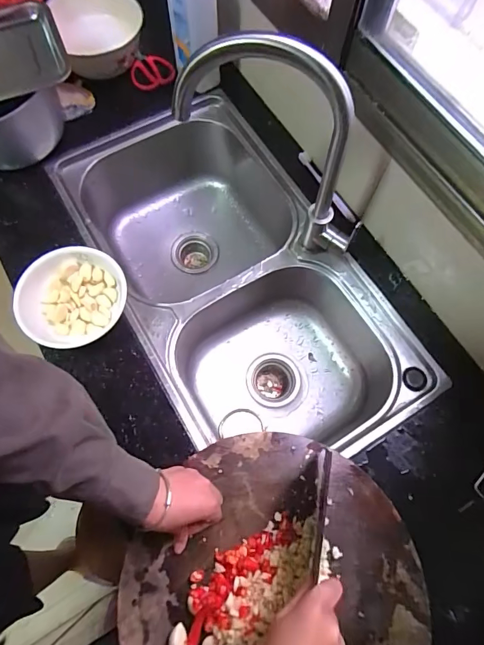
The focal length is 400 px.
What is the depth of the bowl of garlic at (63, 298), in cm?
64.1
